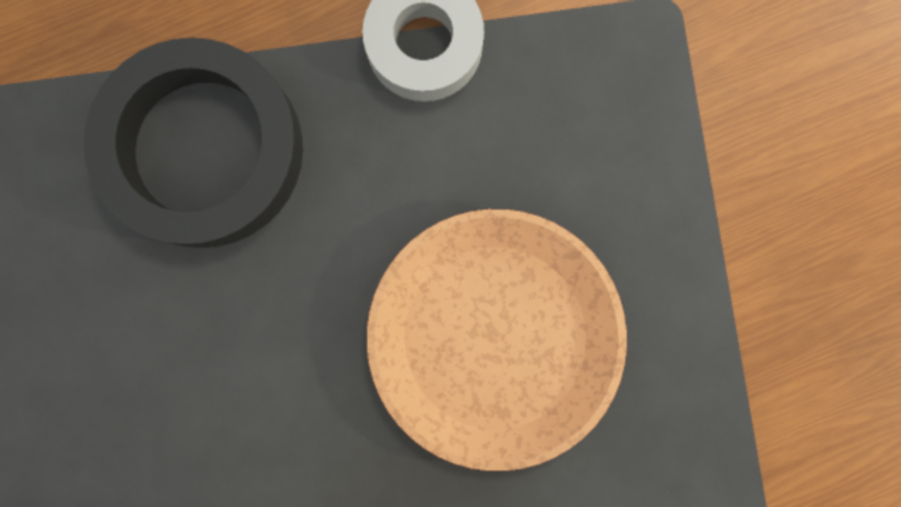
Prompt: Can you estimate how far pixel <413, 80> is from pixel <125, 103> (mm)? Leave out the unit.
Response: 150

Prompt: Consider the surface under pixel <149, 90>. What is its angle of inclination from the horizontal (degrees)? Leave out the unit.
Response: 89

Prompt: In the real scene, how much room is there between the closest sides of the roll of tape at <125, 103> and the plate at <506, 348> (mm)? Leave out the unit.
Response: 68

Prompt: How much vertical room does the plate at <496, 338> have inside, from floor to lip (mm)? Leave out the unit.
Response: 11

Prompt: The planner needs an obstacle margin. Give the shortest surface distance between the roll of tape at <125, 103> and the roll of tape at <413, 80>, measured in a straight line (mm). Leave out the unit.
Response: 49

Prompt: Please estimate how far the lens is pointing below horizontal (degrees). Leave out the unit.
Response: 85

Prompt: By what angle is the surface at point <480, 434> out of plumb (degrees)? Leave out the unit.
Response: 56

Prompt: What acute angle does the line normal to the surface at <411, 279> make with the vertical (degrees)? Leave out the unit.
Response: 37

